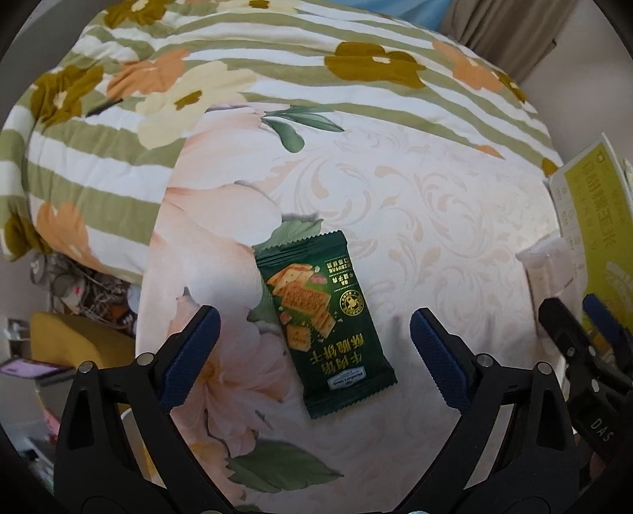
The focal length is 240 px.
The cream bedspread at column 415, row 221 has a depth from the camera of 6.5in.
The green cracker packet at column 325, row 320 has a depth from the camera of 5.1in.
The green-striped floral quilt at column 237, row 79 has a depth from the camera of 17.3in.
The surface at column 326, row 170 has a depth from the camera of 6.6in.
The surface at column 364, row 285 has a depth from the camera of 5.7in.
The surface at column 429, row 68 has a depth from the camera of 20.9in.
